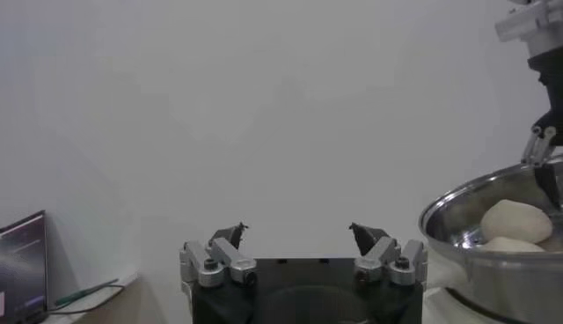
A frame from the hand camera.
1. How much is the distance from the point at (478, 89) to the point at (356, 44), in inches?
11
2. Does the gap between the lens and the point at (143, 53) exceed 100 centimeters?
No.
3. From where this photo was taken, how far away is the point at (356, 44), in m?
0.63
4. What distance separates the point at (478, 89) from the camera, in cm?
61
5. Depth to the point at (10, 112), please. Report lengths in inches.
28
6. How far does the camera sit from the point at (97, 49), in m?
0.68
